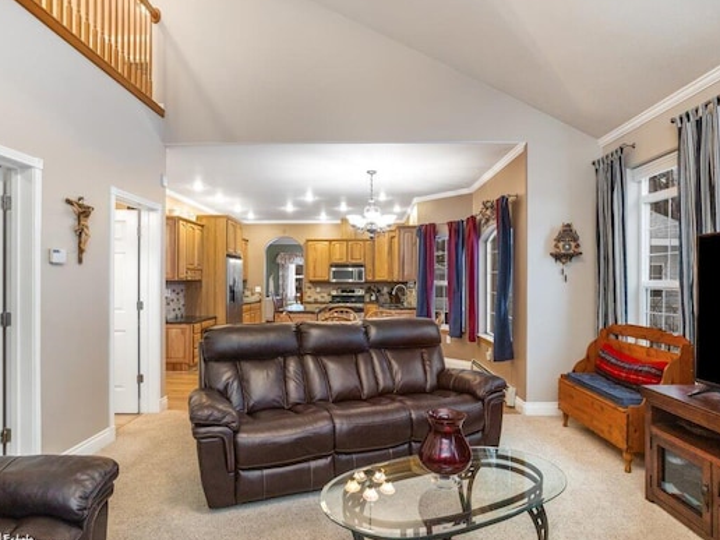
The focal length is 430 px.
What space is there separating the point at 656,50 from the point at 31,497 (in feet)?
13.9

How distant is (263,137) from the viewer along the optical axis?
14.6 ft

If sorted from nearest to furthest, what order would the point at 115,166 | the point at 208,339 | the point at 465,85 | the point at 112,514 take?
the point at 112,514
the point at 208,339
the point at 115,166
the point at 465,85

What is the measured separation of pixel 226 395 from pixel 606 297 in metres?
3.46

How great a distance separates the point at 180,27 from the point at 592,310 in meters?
5.11

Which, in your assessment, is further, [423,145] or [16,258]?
[423,145]

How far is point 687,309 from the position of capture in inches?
119

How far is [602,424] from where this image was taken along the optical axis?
335 cm

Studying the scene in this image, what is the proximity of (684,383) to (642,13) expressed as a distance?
2.47 m

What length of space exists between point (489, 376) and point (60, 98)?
3.74 meters

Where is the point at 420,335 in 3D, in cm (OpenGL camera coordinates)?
(53, -57, -377)

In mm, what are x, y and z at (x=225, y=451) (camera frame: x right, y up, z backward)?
(-785, -1059, -2506)

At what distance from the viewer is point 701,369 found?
8.50ft

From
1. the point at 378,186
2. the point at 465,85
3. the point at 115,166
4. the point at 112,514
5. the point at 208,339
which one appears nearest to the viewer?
the point at 112,514

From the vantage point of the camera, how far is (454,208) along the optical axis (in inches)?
273

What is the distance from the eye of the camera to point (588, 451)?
3447 millimetres

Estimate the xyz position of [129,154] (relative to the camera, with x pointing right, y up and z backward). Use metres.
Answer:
(-2.09, 1.05, -3.94)

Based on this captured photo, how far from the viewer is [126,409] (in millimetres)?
4434

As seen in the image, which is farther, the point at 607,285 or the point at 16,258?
the point at 607,285

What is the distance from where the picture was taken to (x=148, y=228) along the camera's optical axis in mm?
4457

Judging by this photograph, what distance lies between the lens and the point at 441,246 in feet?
23.6

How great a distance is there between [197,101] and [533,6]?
323 centimetres

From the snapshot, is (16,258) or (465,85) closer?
(16,258)
